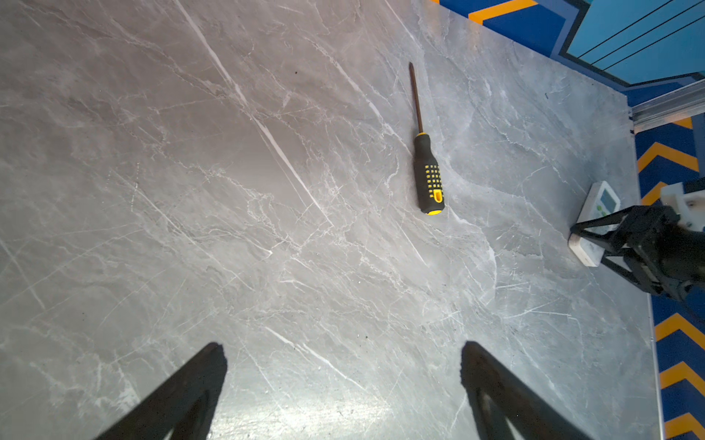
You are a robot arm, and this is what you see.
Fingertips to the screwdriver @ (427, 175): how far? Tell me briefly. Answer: Around 240 mm to the screwdriver.
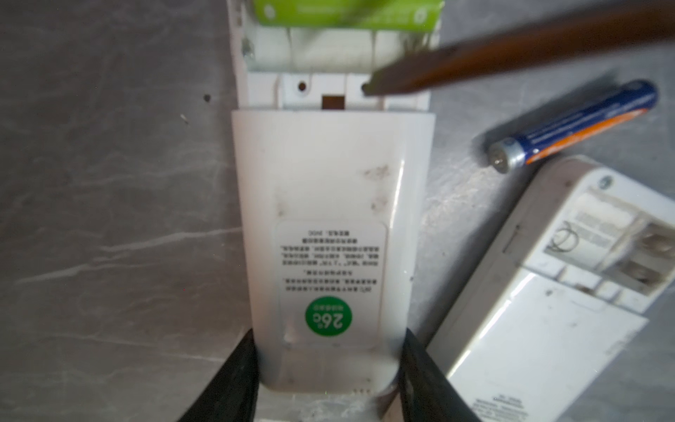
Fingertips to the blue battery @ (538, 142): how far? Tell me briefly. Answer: Around 96 mm to the blue battery.
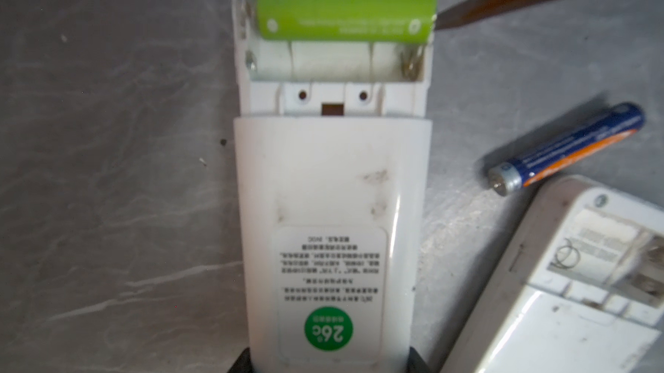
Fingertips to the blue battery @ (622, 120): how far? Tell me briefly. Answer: Around 120 mm to the blue battery @ (622, 120).
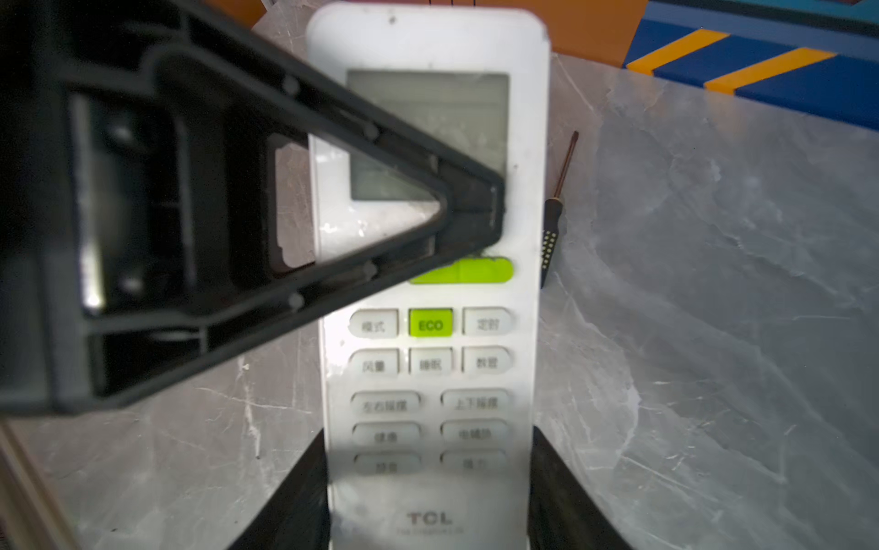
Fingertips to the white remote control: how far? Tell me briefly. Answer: Around 37 mm to the white remote control.
